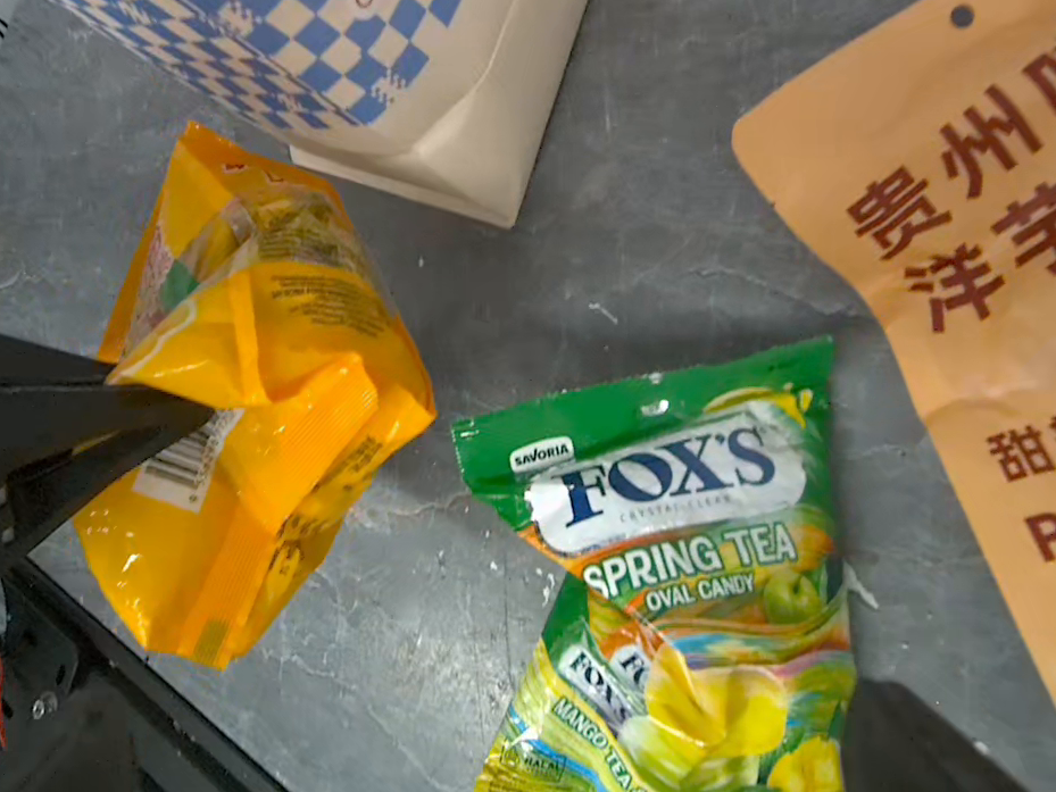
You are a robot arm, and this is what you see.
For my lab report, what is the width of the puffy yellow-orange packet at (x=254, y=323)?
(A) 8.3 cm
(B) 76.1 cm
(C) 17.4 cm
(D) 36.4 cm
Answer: (A)
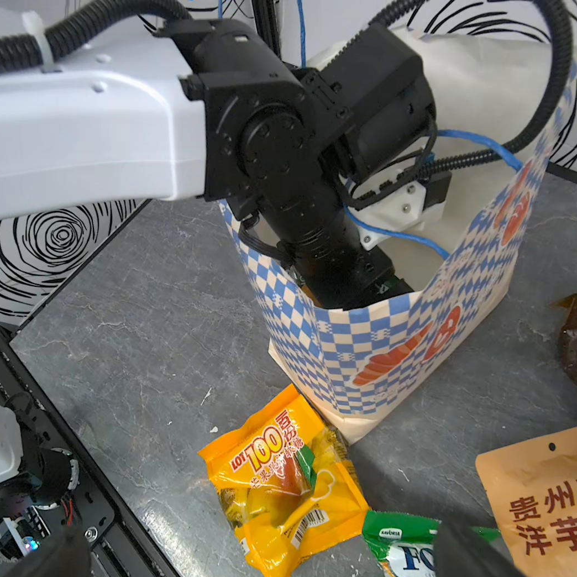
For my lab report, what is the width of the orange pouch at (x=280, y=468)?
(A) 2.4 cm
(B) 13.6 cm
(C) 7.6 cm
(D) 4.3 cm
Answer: (B)
